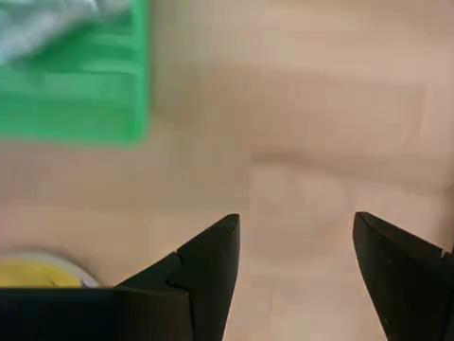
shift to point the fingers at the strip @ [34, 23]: Left: 13.1 centimeters / up: 7.3 centimeters
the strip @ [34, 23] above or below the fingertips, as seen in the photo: Above
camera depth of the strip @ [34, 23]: 15.9 centimeters
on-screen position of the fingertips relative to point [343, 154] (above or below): Below
